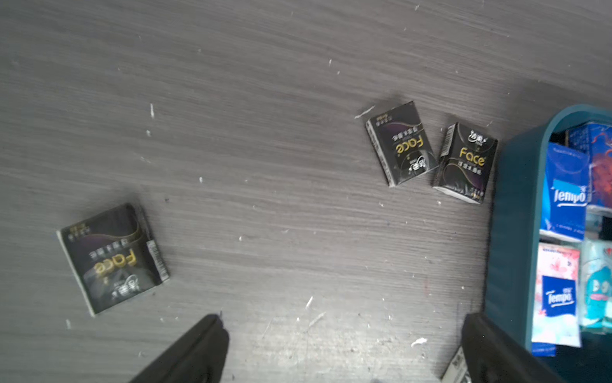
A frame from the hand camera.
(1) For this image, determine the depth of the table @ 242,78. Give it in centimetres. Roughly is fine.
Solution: Judging by eye, the table @ 242,78 is 24 centimetres from the camera.
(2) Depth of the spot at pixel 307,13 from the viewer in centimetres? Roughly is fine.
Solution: Relative to the camera, the spot at pixel 307,13 sits at a depth of 25 centimetres.
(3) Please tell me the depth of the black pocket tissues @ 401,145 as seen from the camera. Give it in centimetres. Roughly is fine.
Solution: In this image, the depth of the black pocket tissues @ 401,145 is roughly 23 centimetres.
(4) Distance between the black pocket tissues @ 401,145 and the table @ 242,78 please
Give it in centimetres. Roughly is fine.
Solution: The segment joining the black pocket tissues @ 401,145 and the table @ 242,78 has a length of 16 centimetres.
